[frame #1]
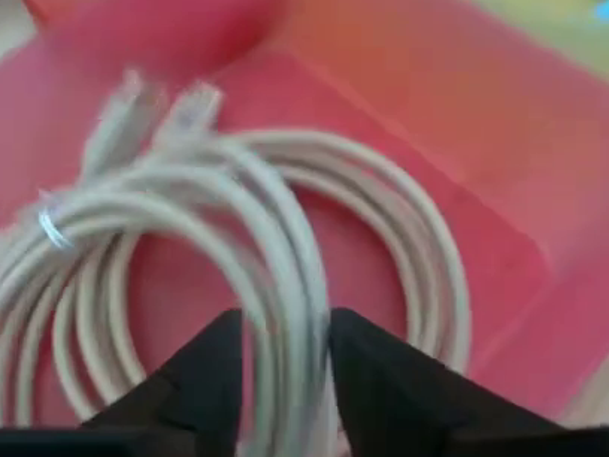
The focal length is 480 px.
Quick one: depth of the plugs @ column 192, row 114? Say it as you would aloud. Twenty-one centimetres
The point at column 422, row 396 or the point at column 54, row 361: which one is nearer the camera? The point at column 422, row 396
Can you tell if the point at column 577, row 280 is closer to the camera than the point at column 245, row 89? Yes
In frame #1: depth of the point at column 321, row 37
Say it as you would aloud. Twenty-three centimetres
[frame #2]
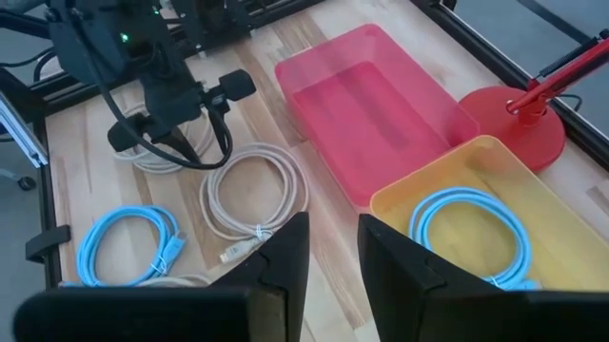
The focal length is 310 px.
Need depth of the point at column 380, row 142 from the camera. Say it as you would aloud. Forty-seven centimetres
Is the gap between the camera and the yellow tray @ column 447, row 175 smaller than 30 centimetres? No
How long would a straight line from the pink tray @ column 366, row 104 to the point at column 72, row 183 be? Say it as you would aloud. Forty-nine centimetres
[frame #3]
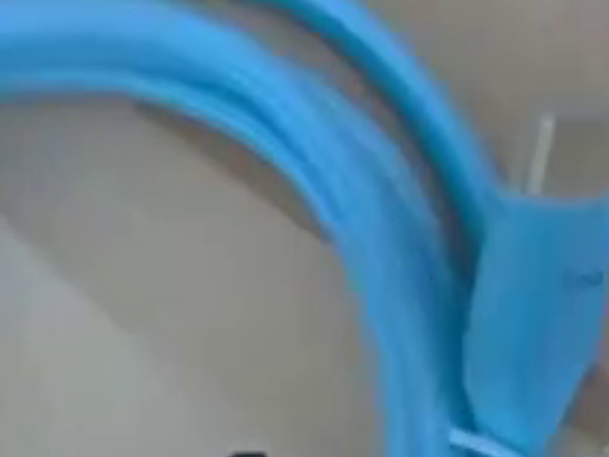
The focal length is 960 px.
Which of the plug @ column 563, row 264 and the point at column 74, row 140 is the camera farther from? The point at column 74, row 140
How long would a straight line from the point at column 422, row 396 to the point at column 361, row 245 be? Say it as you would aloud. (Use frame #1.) Thirteen centimetres
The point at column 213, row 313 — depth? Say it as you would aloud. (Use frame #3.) Fifteen centimetres
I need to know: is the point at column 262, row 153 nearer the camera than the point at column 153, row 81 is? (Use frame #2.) No
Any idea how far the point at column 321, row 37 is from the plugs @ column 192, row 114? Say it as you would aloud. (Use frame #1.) Seven centimetres
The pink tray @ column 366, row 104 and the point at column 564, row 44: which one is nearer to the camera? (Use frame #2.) The pink tray @ column 366, row 104
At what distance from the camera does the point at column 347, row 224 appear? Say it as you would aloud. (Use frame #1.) Twenty centimetres
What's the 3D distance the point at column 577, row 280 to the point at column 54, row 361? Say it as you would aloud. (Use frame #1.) Twenty centimetres
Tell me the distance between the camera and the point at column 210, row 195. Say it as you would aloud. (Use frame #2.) Forty-five centimetres
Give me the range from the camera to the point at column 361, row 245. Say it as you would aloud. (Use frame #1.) Twenty centimetres
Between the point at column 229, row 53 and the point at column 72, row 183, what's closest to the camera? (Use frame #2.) The point at column 72, row 183
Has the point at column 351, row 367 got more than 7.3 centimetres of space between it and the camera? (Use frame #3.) Yes
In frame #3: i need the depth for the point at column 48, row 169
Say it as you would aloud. Fifteen centimetres
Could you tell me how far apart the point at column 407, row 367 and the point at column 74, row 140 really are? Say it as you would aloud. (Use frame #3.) Seven centimetres
